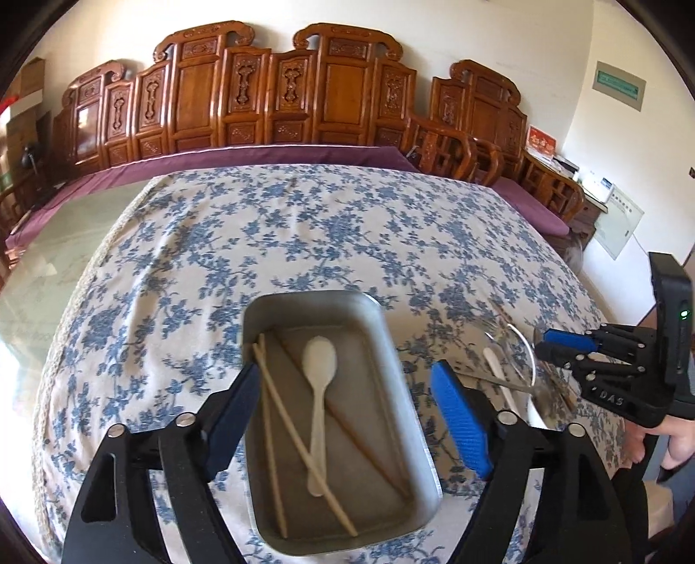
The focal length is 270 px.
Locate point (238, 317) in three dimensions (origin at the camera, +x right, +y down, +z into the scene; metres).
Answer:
(-0.119, 0.025, 0.276)

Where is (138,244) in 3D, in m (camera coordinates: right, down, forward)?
(-0.341, -0.083, 0.333)

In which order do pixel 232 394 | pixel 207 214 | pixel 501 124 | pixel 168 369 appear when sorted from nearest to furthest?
pixel 232 394 < pixel 168 369 < pixel 207 214 < pixel 501 124

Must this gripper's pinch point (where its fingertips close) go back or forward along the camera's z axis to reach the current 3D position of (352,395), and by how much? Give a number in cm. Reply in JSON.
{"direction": "forward", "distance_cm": 10.5}

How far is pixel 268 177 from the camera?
513 millimetres

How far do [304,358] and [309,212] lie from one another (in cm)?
28.2

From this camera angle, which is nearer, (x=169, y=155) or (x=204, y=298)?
(x=204, y=298)

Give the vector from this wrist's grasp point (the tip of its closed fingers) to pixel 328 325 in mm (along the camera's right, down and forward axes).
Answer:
(-19, -3, 149)

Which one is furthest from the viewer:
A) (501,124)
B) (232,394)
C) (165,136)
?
(501,124)

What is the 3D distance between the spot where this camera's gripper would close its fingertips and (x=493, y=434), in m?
0.08

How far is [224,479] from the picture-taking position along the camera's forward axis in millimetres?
163

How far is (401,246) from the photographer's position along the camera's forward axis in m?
0.41

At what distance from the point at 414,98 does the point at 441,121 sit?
19.8 centimetres

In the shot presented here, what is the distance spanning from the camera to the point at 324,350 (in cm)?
24.9

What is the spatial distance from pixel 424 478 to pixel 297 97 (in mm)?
1347

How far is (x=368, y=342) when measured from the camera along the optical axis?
0.900 feet

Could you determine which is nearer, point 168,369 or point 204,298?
point 168,369

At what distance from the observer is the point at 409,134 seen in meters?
1.10

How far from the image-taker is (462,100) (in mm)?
1065

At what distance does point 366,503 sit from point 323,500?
0.04m

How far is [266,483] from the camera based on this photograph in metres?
0.16

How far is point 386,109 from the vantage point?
1064mm

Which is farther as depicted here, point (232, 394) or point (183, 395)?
point (183, 395)

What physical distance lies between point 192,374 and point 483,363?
0.32 metres

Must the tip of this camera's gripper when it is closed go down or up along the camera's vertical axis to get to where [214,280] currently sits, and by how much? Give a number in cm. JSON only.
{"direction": "up", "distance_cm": 5.4}

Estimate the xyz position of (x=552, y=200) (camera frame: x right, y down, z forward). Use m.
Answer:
(1.155, -0.535, 1.106)

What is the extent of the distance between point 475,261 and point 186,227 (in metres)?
0.49
